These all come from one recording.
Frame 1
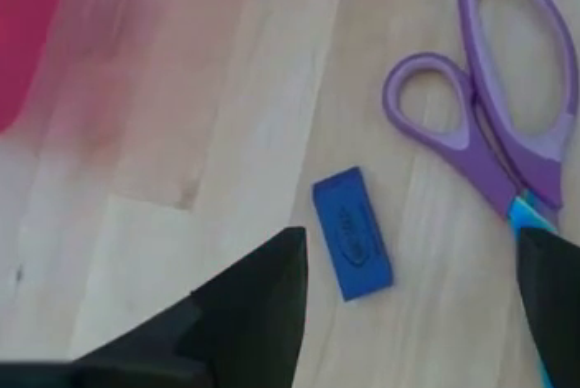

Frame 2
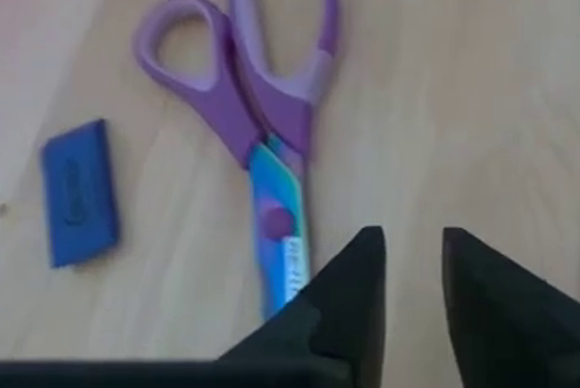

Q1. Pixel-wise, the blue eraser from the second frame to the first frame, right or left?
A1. right

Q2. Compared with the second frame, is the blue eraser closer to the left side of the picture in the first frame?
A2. no

